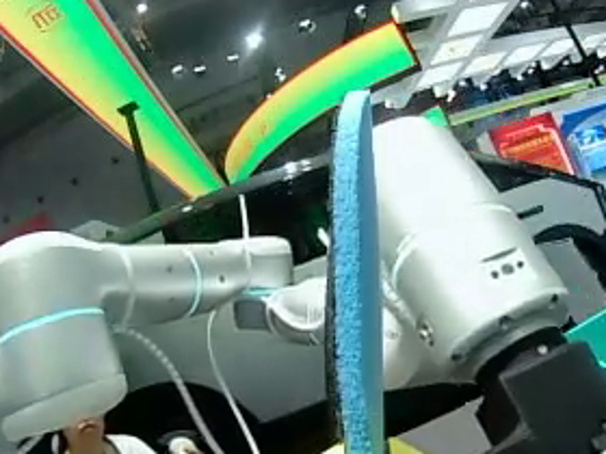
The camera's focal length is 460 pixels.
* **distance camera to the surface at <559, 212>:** 2.6 m
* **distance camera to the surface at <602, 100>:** 6.3 m
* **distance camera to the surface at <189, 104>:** 7.0 m
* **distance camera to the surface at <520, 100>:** 7.1 m
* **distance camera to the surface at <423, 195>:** 0.3 m
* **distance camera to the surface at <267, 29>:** 6.3 m
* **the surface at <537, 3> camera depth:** 6.8 m
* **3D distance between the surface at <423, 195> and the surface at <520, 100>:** 8.1 m
